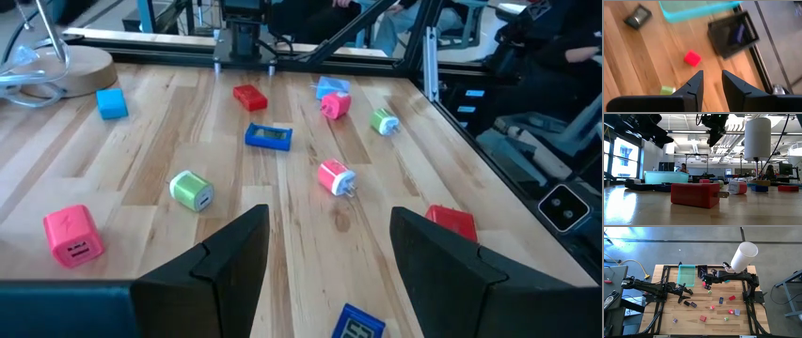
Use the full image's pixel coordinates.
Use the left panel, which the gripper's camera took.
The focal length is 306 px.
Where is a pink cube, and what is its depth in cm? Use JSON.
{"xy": [72, 234], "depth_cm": 24.9}
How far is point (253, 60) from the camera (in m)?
0.60
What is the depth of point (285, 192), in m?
0.36
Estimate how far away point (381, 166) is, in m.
0.42
